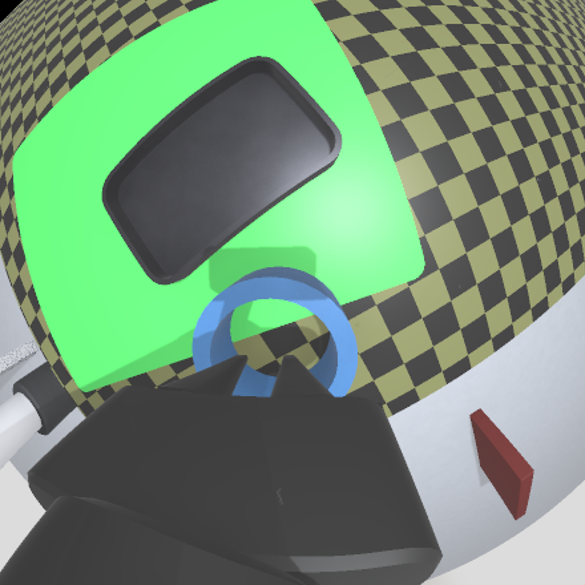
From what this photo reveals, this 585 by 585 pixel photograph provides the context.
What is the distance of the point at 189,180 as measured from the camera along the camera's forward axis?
0.171 m

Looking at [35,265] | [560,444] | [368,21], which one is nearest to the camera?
[368,21]

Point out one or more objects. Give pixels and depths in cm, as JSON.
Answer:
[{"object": "tray", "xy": [217, 166], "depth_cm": 16.9}]

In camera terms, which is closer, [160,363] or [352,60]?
[352,60]

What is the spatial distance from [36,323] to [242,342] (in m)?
0.267

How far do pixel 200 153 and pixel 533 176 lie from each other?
0.289 meters

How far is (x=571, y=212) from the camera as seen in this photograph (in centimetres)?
15.7

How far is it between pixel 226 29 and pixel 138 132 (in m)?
0.116

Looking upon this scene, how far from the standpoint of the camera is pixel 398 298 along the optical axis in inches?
7.37

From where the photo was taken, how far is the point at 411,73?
14.7 centimetres

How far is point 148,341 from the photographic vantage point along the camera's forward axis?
0.203m

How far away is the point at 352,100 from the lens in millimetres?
156

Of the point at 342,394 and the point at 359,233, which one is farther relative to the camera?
the point at 359,233

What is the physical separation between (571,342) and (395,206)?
1.684 metres

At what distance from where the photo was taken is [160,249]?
18.3cm

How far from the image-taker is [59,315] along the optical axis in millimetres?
203

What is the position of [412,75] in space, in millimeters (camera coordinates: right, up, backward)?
(91, 179, -147)

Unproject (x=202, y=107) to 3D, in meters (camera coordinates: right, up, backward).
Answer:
(-0.070, 0.140, -0.159)
